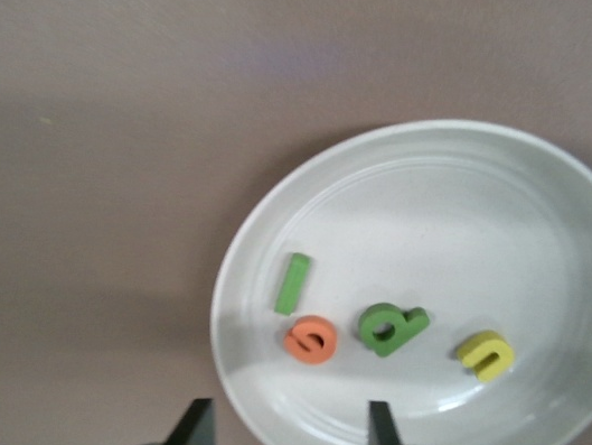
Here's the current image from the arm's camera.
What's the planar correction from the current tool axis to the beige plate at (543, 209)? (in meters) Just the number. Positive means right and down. 0.110, -0.081
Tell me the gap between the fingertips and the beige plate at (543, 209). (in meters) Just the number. 0.142
